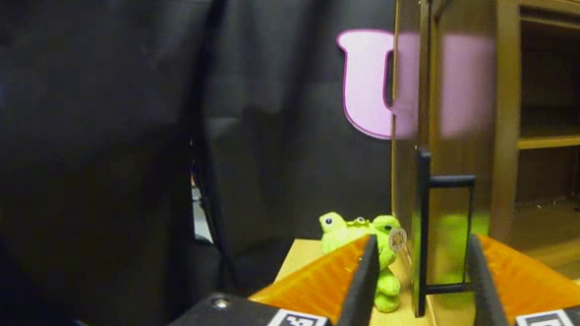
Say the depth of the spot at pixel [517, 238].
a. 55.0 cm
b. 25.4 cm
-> a
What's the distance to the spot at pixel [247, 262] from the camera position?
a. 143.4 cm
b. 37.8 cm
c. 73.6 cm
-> c
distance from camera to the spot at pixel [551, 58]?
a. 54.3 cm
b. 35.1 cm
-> a
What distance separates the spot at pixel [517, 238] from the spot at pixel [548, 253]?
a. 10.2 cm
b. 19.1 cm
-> a
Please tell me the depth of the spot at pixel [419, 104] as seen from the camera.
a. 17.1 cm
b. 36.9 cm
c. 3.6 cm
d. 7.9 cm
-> b
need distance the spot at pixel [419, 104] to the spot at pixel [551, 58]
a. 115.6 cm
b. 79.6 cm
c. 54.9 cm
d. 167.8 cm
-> c
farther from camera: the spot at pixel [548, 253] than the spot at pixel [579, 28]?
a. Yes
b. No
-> a
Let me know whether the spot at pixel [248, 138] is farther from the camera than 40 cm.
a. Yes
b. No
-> a
